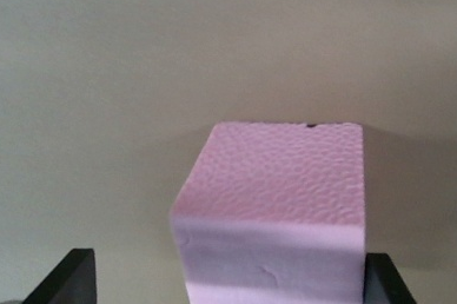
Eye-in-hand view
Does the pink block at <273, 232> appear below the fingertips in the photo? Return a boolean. false
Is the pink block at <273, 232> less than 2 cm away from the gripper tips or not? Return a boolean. false
